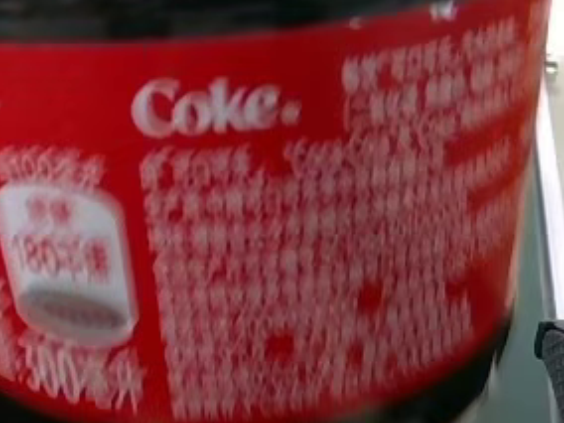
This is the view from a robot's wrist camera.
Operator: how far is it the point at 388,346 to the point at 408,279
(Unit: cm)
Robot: approx. 0.7 cm
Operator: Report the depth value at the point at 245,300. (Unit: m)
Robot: approx. 0.058 m
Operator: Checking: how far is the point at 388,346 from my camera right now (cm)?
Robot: approx. 6.6 cm
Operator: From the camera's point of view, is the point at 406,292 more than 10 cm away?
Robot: no
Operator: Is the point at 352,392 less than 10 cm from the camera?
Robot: yes
